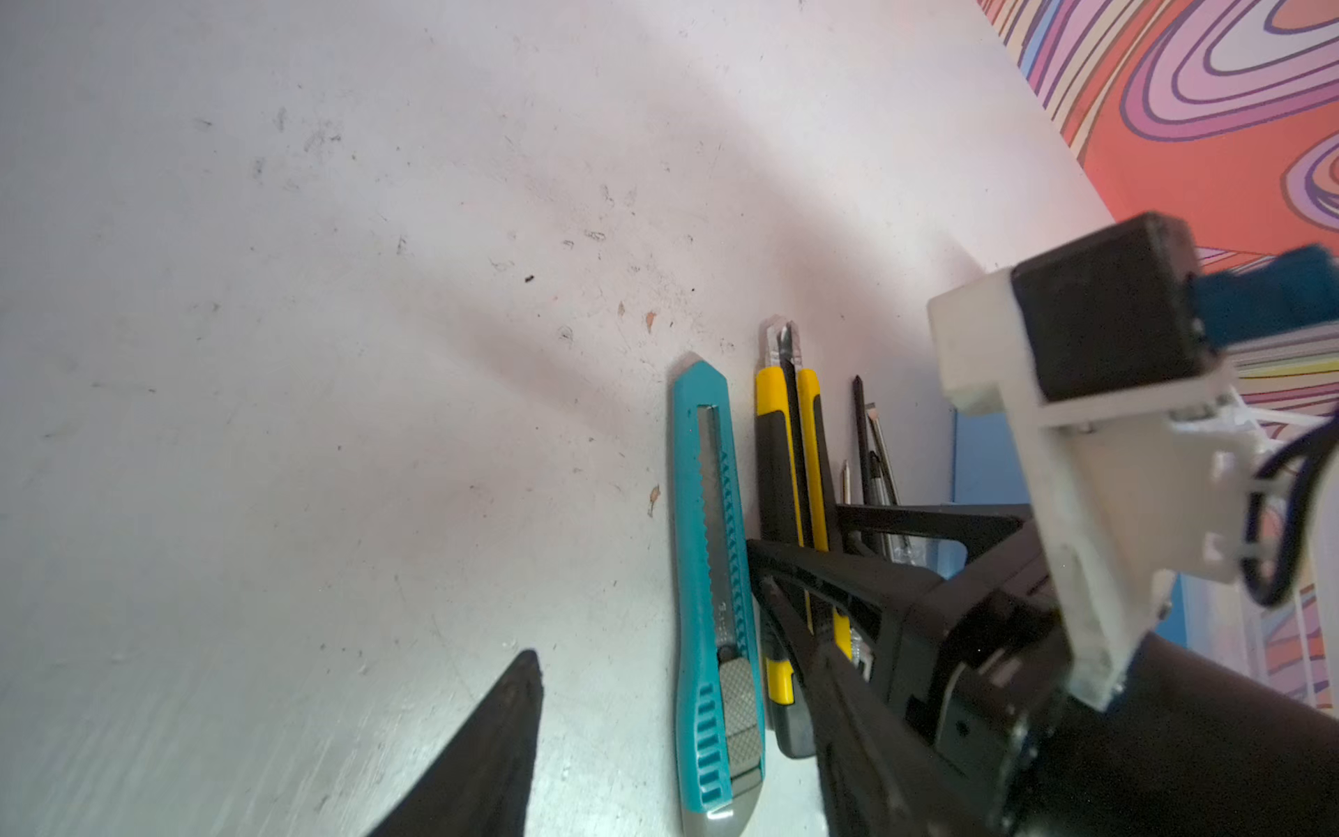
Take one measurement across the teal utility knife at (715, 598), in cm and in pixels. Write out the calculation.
Physical size ≈ 2.8 cm
Edges: (679, 599), (751, 598)
Size in pixels = √((751 − 679)² + (599 − 598)²) = 72 px
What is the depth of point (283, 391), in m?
0.12
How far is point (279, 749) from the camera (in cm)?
11.2
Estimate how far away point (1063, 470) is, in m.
0.10
